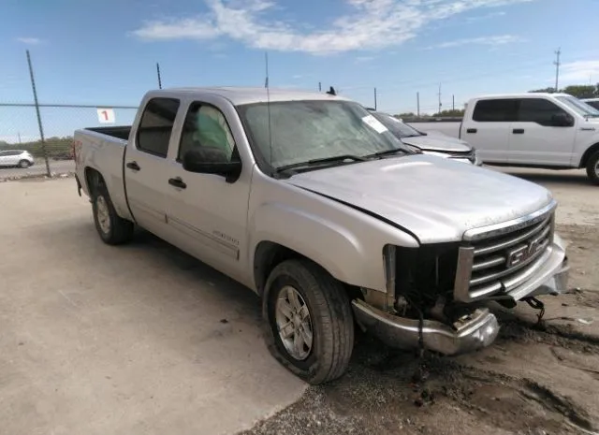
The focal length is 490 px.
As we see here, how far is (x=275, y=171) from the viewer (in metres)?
3.35

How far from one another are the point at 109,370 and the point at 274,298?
119 cm

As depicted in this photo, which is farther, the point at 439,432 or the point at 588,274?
the point at 588,274

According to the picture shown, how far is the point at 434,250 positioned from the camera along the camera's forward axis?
2592 mm

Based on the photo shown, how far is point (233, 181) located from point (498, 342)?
7.34 feet

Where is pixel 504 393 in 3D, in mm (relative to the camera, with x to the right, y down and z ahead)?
(1225, 1050, 2932)

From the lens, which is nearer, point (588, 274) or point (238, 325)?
point (238, 325)

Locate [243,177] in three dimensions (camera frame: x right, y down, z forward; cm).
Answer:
(-39, -28, 344)

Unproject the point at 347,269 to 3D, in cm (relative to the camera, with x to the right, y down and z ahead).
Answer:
(26, 28, 266)

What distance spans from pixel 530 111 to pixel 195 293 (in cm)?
884

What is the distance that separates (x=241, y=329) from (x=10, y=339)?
174 centimetres

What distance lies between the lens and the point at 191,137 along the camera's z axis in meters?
4.13

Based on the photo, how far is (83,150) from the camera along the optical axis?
6.20 m

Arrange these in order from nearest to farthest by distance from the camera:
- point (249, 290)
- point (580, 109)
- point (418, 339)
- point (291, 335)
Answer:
point (418, 339)
point (291, 335)
point (249, 290)
point (580, 109)

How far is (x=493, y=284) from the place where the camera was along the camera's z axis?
2.78 m

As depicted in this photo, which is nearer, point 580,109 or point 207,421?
point 207,421

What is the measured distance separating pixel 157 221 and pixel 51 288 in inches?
48.0

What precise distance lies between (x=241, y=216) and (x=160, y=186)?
51.1 inches

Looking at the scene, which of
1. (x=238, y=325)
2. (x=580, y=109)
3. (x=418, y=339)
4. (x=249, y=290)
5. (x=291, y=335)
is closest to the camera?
(x=418, y=339)

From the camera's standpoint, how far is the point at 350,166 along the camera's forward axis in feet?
11.6

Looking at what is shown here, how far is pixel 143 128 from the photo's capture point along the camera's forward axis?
16.2ft

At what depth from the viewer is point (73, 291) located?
4.64 metres

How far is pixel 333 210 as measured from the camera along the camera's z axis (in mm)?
2803
